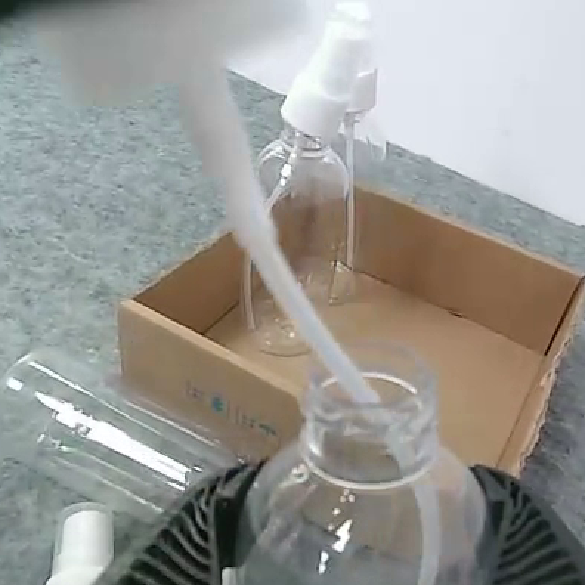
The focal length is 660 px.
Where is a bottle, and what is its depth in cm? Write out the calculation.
Pixel: (330, 538)
Edge pixels: (241, 520), (486, 520)
Apparent size = 486 - 241 = 245 px
Physical size ≈ 4.1 cm
Depth = focal length · physical size / apparent size = 660 · 4.1 / 245 = 11.0 cm
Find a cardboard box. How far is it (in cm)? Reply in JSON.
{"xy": [488, 309], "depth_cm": 37.7}
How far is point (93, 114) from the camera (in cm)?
49.8
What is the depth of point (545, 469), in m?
0.311
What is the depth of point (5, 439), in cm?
27.0
